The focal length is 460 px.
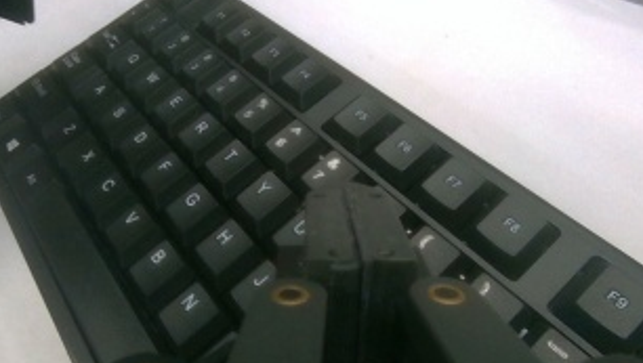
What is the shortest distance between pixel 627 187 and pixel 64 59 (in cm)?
22.5

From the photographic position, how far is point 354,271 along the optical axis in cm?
7.7

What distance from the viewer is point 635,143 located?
155mm

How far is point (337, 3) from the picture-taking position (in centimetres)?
22.1

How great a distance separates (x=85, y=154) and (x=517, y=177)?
0.153 meters

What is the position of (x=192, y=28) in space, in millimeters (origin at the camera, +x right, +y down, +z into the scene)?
(-57, -67, 199)

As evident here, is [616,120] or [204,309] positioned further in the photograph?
[616,120]

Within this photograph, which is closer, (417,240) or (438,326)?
(438,326)

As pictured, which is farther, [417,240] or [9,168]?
[9,168]

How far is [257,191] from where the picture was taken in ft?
0.462

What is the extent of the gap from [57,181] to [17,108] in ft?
0.175

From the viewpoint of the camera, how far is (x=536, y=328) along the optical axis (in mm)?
107

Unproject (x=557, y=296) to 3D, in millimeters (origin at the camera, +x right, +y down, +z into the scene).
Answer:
(57, 28, 112)

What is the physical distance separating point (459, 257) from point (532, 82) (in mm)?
91

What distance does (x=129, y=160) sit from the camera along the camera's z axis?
0.159 m

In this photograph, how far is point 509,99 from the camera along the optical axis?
17.3 cm

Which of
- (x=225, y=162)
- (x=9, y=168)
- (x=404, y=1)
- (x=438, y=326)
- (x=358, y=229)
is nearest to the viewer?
(x=438, y=326)

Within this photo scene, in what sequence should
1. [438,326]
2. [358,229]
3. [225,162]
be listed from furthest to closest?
[225,162], [358,229], [438,326]

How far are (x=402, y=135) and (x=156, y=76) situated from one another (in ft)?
0.334

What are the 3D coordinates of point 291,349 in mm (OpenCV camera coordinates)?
(-4, 22, 58)

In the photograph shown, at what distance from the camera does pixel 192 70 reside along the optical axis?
17.8cm

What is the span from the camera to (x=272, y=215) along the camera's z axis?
13.6 centimetres

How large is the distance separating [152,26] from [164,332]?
0.137 m
